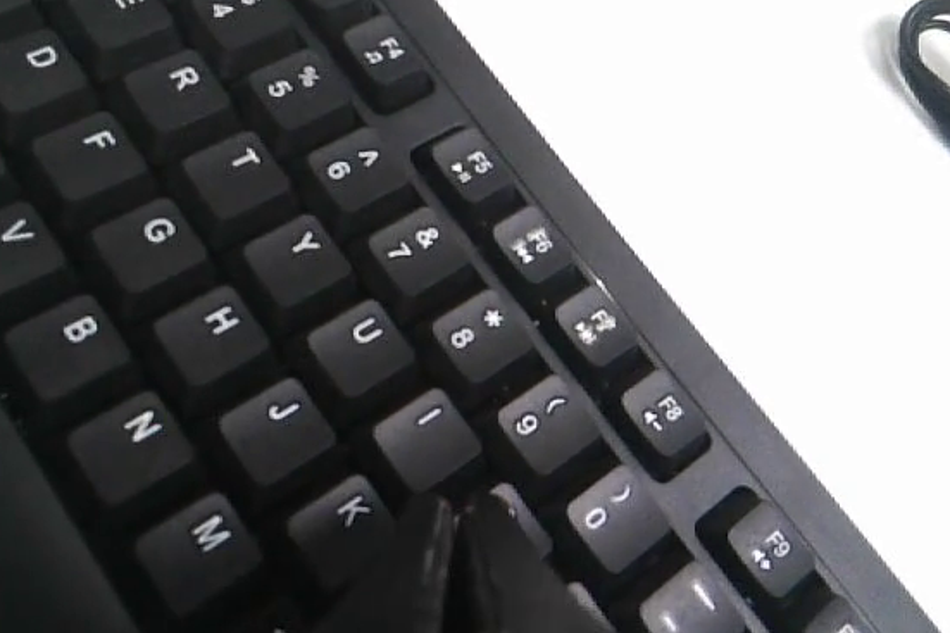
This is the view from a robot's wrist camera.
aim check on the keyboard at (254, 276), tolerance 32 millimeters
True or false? false
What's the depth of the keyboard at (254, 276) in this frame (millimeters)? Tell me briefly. The keyboard at (254, 276) lies at roughly 142 millimeters from the camera.
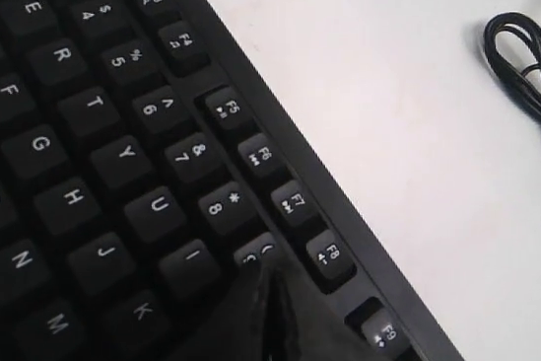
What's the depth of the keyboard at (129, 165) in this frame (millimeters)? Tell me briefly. The keyboard at (129, 165) lies at roughly 144 millimeters from the camera.
